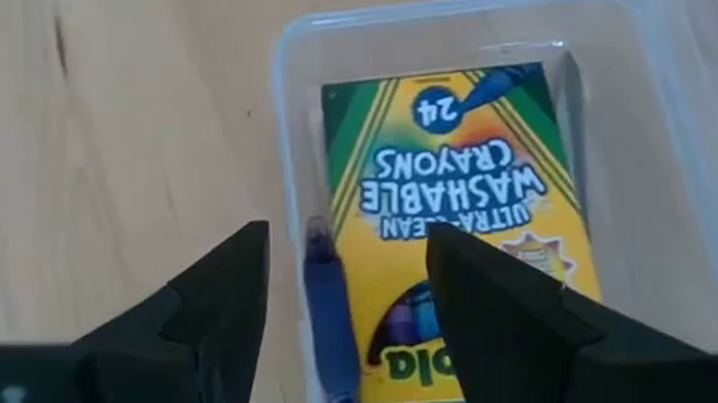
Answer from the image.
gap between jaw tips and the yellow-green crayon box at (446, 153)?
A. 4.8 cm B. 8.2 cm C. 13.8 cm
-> A
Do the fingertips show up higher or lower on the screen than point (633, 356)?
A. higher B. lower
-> A
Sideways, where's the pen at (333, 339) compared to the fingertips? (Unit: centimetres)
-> Left: 0.3 cm
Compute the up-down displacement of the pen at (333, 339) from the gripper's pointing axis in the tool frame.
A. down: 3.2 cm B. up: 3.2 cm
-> A
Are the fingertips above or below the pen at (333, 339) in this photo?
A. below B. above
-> B
